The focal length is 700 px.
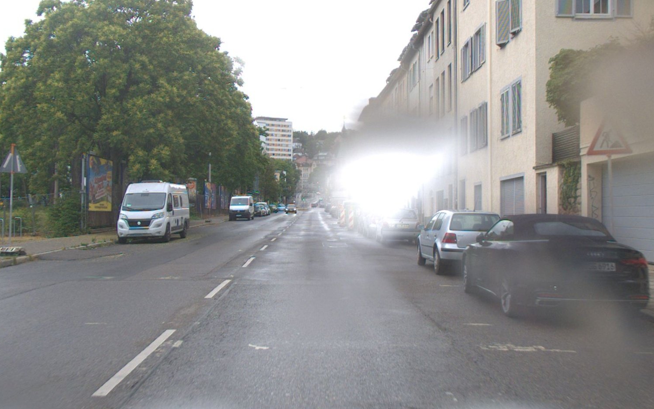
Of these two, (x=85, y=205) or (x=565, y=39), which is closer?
(x=565, y=39)

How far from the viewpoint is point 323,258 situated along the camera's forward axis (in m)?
19.2

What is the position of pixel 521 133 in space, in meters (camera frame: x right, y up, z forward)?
(7.08, 2.46, 25.59)

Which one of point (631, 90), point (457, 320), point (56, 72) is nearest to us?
point (457, 320)

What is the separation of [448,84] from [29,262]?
25261 mm

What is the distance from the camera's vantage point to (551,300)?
9210mm

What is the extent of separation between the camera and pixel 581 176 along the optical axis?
2021cm

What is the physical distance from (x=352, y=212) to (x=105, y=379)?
37.5 meters

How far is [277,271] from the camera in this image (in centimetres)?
1623

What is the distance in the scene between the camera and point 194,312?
390 inches

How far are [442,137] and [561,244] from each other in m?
31.5

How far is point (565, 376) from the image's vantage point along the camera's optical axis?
648 centimetres

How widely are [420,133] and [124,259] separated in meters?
33.9

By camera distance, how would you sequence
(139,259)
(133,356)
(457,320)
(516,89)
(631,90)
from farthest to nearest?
(516,89) → (139,259) → (631,90) → (457,320) → (133,356)

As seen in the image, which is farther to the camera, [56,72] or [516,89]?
[56,72]

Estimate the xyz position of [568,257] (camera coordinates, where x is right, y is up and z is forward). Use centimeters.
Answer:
(312, -65, 911)

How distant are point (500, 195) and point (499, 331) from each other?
68.0 ft

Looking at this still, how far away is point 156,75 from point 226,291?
2537cm

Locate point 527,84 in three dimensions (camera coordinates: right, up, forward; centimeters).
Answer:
(708, 406, 2491)

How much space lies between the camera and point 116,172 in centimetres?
3782

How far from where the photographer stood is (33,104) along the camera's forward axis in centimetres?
3836

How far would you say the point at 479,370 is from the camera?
6706 mm

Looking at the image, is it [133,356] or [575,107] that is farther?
[575,107]
